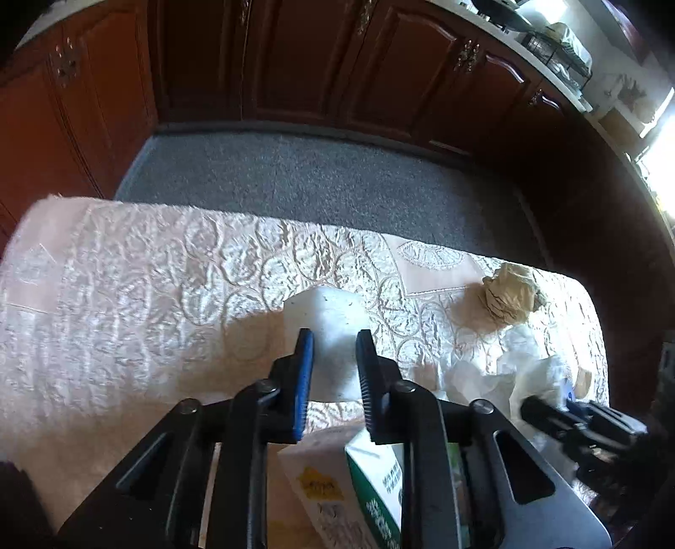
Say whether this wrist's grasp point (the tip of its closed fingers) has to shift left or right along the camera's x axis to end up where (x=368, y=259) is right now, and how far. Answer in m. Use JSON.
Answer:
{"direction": "right", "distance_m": 0.026}

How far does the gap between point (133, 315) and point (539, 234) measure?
1730mm

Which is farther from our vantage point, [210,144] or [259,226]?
[210,144]

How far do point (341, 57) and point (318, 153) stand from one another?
427 mm

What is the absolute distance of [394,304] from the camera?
188mm

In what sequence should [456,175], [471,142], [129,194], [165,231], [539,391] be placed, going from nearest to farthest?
[539,391]
[165,231]
[129,194]
[471,142]
[456,175]

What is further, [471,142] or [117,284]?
[471,142]

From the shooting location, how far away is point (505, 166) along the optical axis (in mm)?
1174

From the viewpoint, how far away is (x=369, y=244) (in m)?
0.206

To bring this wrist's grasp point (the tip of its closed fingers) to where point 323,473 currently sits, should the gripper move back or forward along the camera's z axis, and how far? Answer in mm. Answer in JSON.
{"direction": "back", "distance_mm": 36}

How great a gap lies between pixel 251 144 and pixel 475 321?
41.51 inches

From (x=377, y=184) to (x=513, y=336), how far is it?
36.20 inches

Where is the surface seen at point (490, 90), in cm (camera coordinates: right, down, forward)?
(68.1, -80.8, 75.3)

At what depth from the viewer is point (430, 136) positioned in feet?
3.413

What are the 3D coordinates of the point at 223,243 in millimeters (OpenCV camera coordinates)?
(-80, -24, 175)

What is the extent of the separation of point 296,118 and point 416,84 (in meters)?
0.519

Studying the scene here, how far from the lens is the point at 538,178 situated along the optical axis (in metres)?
1.120

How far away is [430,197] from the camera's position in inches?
41.95

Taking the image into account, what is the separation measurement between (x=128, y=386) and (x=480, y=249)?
1197 mm

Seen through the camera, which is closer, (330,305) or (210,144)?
(330,305)

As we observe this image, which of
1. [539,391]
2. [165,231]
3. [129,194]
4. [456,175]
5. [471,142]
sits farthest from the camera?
[456,175]

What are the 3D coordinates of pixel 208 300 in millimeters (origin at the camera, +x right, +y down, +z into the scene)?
(-82, 15, 156)

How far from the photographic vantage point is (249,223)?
7.45 inches

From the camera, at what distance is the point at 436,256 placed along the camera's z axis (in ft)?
0.717

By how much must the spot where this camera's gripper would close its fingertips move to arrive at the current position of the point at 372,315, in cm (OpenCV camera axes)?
(2.7, -0.7, 4.9)

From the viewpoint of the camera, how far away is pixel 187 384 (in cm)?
13.1

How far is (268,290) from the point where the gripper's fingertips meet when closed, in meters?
0.064
